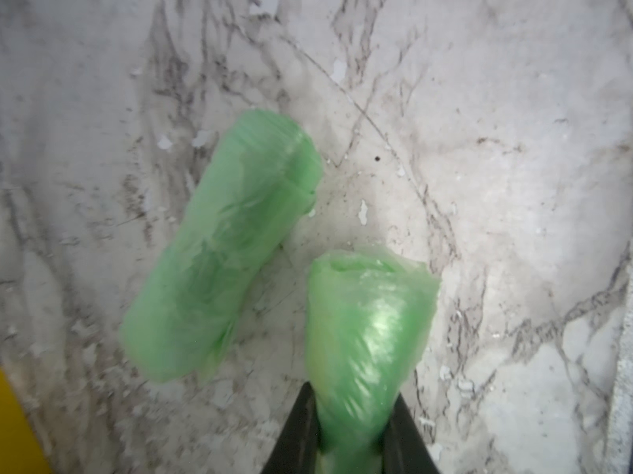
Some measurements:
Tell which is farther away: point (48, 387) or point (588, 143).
point (48, 387)
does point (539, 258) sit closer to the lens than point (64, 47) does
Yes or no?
yes
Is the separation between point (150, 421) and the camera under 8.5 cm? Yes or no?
no
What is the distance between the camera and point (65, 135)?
approximately 15.7 cm
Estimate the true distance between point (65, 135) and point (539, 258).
approximately 24.1 cm
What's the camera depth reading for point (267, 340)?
approximately 13.7 cm
